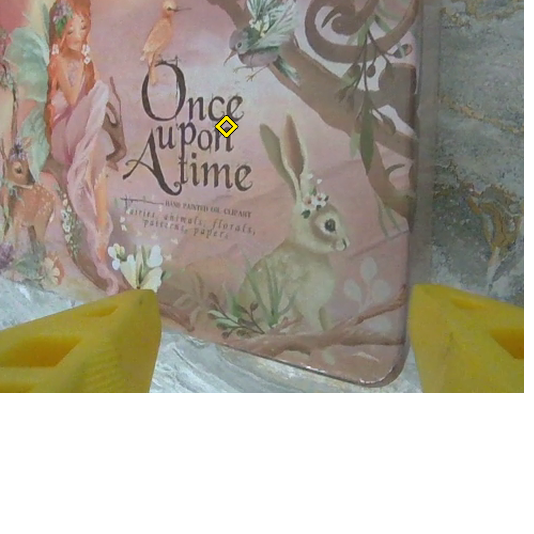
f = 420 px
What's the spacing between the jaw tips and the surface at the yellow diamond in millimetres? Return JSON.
{"estimate_mm": 94}
